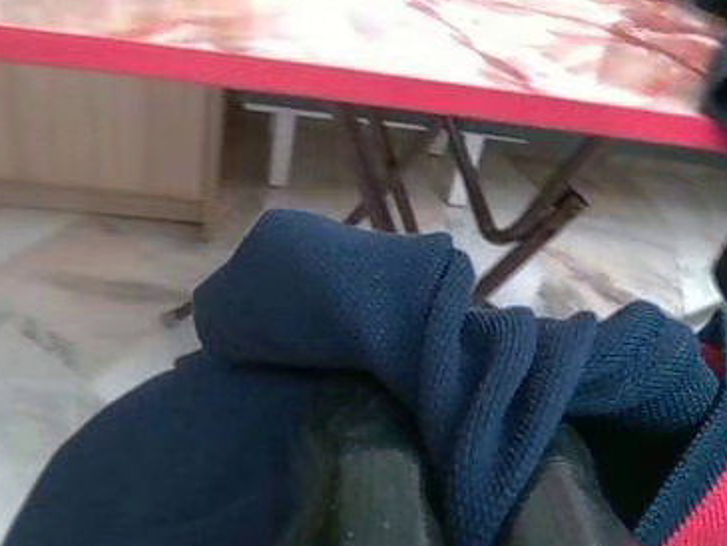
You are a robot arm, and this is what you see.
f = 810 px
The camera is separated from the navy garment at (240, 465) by 4.3 in.
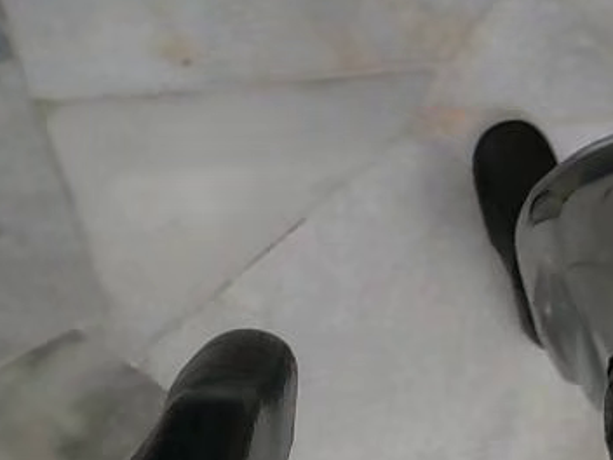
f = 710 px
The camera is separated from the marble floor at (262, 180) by 25.2 in.
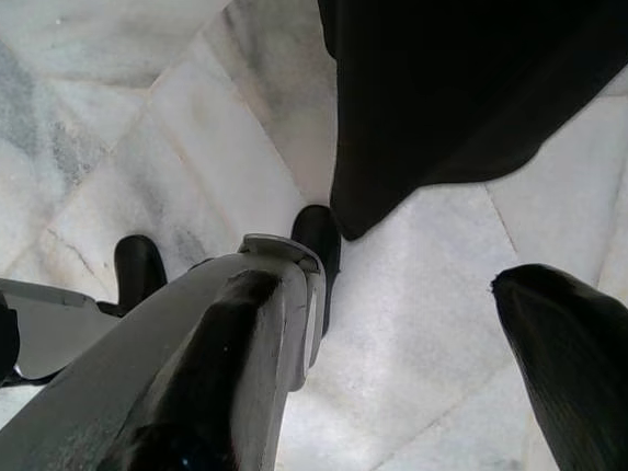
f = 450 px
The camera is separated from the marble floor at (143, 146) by 25.6 in.
